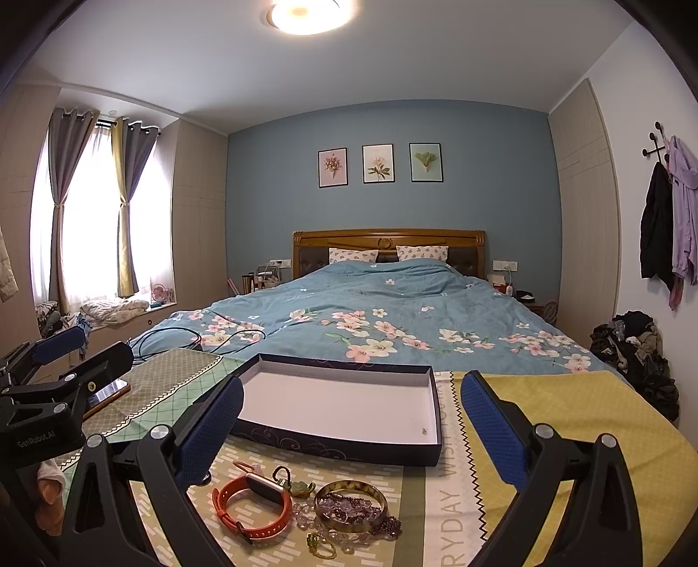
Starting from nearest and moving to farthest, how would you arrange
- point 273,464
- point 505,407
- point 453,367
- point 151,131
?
point 505,407, point 273,464, point 453,367, point 151,131

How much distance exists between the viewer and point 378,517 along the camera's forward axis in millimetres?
165

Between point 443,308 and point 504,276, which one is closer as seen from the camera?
point 443,308

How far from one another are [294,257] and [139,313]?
158.6cm

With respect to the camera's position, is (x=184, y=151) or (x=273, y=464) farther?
(x=184, y=151)

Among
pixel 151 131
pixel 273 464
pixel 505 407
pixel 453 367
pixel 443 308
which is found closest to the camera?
pixel 505 407

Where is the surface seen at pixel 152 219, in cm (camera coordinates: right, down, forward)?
(-200.8, -84.4, 208.5)

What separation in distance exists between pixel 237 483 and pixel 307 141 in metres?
2.901

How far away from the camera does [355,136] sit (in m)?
2.283

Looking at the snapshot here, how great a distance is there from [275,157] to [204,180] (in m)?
0.817

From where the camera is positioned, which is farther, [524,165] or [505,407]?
[524,165]

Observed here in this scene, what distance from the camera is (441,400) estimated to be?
35.1cm

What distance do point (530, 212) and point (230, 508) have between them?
109.01 inches

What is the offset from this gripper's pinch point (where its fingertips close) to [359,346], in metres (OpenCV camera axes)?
(0.023, 0.081, 0.575)

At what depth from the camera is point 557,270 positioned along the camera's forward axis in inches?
79.93

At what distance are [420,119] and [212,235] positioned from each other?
8.194 feet

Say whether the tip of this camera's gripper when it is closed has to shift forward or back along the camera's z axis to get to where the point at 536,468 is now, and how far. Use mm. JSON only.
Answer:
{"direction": "back", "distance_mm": 85}

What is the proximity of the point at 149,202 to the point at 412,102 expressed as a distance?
2.818 m

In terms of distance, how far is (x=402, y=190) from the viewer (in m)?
2.293

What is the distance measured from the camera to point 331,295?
126.4 centimetres

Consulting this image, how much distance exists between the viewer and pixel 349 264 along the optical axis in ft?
7.203

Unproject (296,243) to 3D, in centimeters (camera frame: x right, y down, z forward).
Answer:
(-53.5, -57.9, 257.8)

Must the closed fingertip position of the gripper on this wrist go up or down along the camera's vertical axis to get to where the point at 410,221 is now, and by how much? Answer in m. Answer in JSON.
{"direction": "up", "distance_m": 0.771}

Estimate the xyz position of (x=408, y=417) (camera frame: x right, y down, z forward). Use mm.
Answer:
(76, 149, 319)

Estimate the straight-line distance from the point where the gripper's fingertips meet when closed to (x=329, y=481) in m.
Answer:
0.164

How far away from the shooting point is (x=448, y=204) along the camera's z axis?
2211 millimetres

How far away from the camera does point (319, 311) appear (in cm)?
103.5
